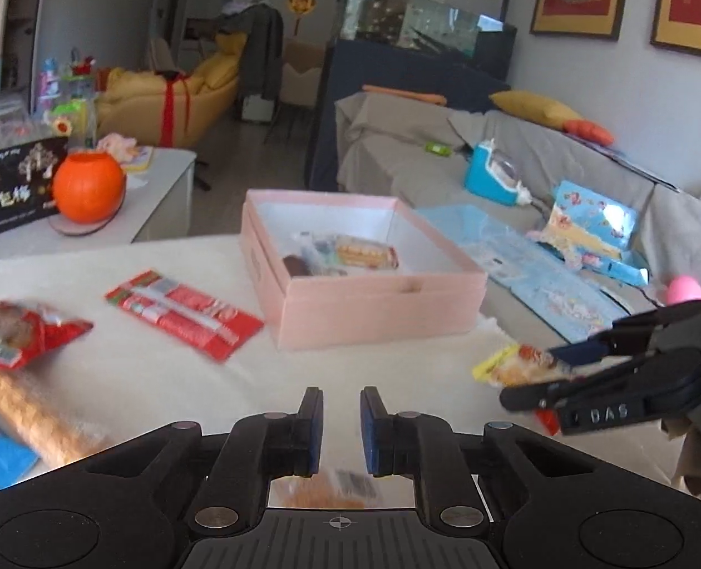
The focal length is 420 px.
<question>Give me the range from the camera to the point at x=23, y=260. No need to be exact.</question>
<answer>36cm</answer>
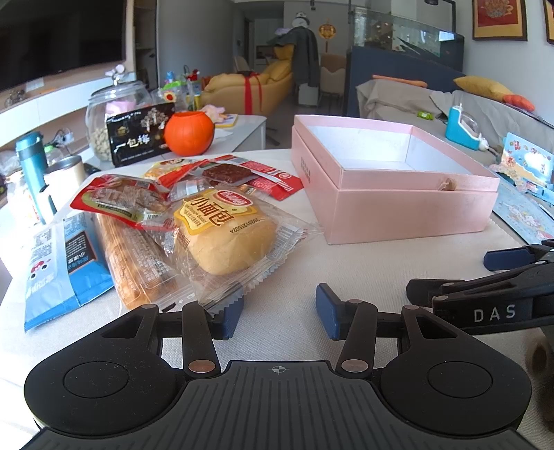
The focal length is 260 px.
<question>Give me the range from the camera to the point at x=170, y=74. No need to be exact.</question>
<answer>281cm</answer>
